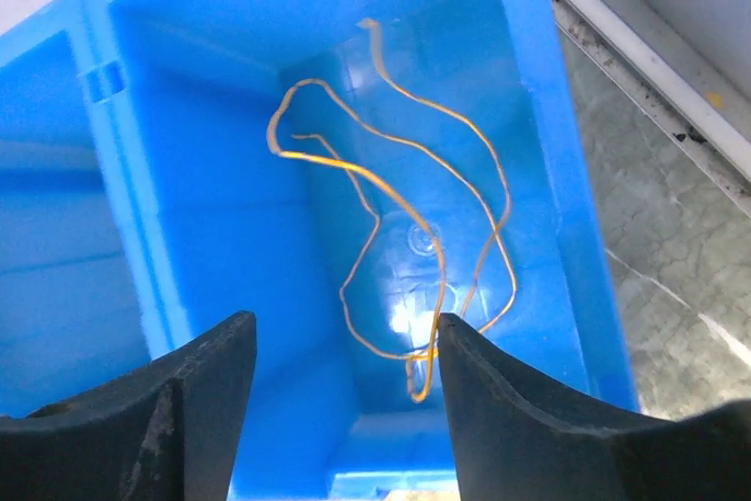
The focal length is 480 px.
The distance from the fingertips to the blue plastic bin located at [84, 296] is 9.2 inches.
